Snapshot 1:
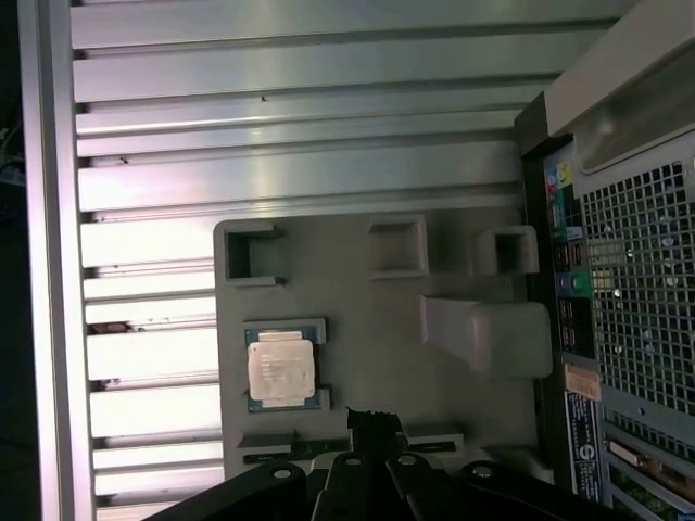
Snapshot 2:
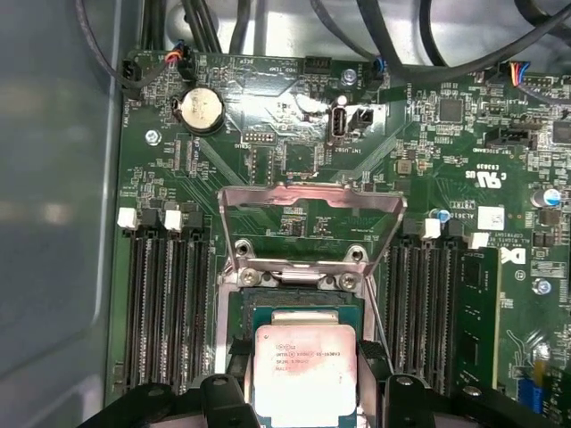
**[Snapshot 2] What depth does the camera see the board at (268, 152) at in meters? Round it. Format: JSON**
{"result_m": 0.17}

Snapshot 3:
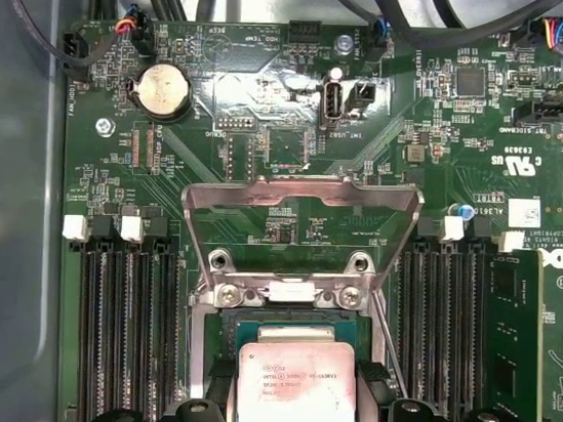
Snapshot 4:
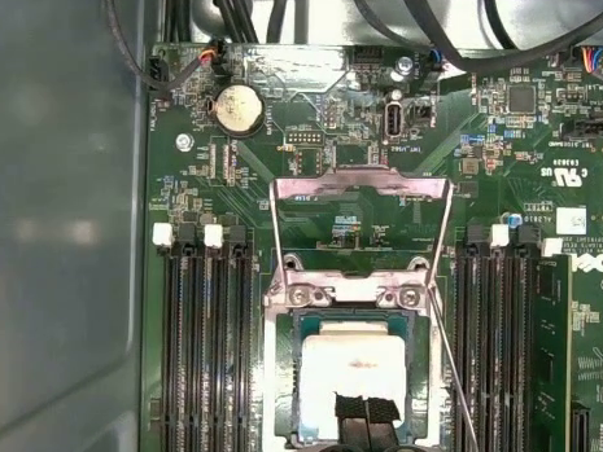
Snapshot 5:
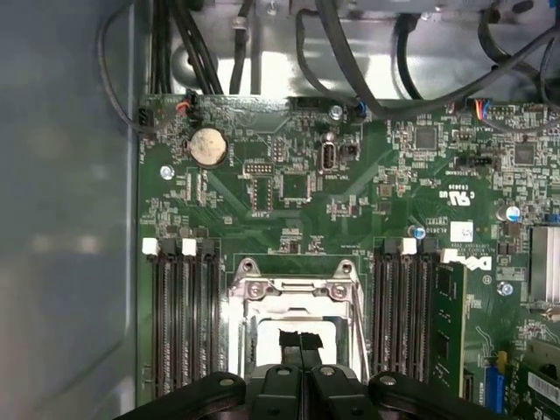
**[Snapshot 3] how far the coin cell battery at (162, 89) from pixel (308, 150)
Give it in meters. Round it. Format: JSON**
{"result_m": 0.06}

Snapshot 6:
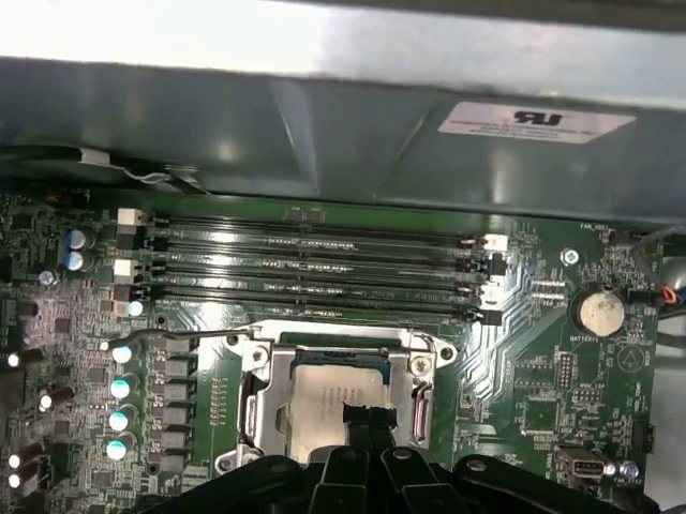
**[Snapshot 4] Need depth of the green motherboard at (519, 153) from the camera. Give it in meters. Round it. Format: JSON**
{"result_m": 0.22}

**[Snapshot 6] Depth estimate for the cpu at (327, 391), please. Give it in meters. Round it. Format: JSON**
{"result_m": 0.18}

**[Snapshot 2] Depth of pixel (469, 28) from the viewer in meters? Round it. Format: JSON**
{"result_m": 0.19}

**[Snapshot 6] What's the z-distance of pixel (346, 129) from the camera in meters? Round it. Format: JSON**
{"result_m": 0.09}

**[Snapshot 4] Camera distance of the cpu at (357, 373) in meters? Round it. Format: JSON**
{"result_m": 0.21}

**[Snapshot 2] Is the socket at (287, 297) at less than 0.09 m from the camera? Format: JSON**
{"result": false}

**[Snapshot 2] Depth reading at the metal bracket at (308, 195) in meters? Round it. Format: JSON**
{"result_m": 0.17}

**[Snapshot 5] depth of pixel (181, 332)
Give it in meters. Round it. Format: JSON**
{"result_m": 0.20}

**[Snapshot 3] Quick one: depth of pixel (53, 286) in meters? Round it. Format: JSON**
{"result_m": 0.15}

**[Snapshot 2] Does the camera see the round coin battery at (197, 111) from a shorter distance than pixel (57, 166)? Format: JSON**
{"result": false}

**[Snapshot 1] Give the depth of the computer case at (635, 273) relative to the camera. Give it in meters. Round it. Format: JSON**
{"result_m": 0.21}

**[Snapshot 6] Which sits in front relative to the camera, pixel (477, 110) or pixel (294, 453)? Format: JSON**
{"result": "pixel (477, 110)"}

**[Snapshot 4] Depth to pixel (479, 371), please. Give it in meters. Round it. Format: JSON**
{"result_m": 0.22}

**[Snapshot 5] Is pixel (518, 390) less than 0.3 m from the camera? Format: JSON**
{"result": true}

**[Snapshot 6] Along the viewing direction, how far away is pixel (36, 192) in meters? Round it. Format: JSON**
{"result_m": 0.19}

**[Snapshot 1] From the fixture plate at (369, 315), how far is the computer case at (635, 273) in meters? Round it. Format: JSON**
{"result_m": 0.16}

